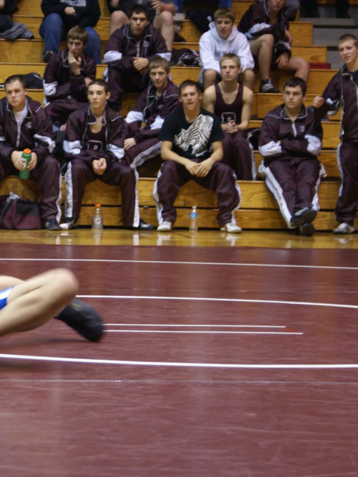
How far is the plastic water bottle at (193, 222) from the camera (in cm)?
1551.6
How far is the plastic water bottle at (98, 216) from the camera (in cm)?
1538.3
